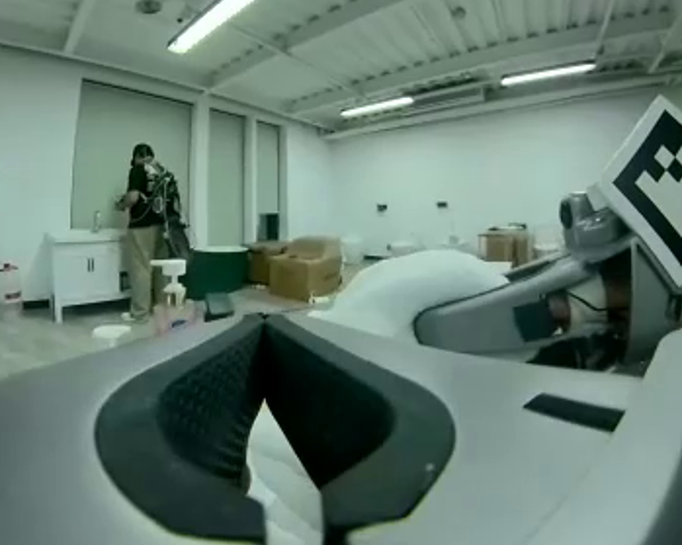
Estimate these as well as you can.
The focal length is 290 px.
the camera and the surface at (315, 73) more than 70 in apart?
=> yep
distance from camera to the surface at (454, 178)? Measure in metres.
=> 5.009 m
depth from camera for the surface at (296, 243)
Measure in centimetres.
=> 397.4 cm
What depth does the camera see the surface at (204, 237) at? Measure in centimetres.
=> 376.6 cm
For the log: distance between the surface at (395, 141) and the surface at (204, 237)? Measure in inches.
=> 153.8 in
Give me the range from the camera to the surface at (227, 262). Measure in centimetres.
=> 351.1 cm
